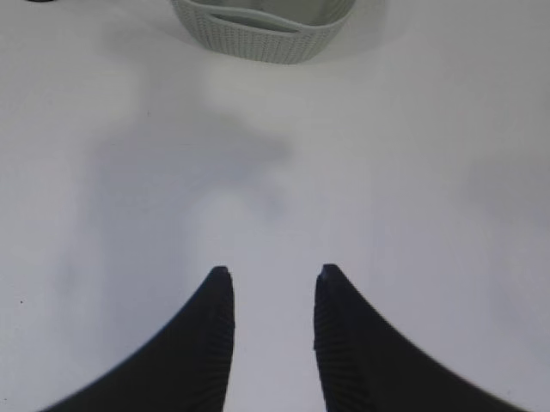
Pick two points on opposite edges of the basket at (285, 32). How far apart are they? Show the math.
Real size ≈ 12.3 cm
Edge pixels: (190, 32), (337, 32)
Apparent size = 337 − 190 = 147 px
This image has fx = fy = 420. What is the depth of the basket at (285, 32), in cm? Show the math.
Depth = focal length × real size ÷ apparent size = 420 × 12.3 ÷ 147 = 35.1 cm
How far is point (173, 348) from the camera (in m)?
0.077
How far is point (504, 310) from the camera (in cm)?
38.4
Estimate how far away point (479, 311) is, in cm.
38.1
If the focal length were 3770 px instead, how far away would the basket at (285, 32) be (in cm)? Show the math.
Depth = focal length × real size ÷ apparent size = 3770 × 12.3 ÷ 147 = 315.4 cm
